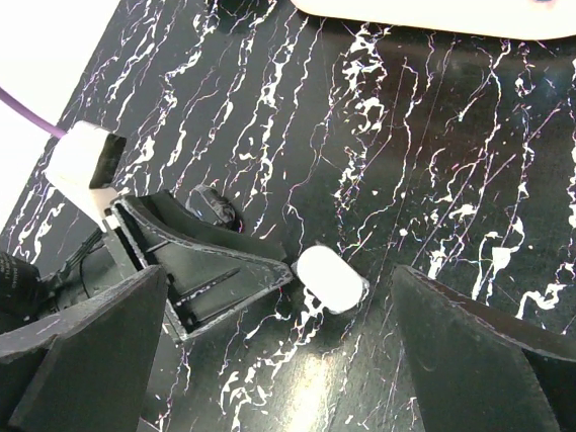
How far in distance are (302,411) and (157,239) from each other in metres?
0.203

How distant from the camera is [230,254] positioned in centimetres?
25.8

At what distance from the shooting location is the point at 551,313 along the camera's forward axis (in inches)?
11.54

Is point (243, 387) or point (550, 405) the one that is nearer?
point (550, 405)

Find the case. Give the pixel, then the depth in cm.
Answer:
(330,277), 35.1 cm

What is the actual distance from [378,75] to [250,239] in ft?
0.763

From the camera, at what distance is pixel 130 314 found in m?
0.113

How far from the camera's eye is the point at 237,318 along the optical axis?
39.6 centimetres

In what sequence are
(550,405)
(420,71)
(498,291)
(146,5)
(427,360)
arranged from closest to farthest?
(550,405) → (427,360) → (498,291) → (420,71) → (146,5)

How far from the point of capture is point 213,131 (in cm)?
50.0

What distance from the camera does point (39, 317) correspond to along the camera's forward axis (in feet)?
0.852

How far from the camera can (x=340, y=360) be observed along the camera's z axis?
13.44 inches

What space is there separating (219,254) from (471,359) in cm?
18.8

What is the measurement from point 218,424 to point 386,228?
24.1cm

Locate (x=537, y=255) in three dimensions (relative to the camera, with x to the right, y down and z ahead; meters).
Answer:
(0.195, 0.031, 0.310)

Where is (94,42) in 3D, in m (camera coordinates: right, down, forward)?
(-0.343, -0.307, 0.696)

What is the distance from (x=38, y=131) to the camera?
25.91 inches

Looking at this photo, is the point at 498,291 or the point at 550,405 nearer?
the point at 550,405
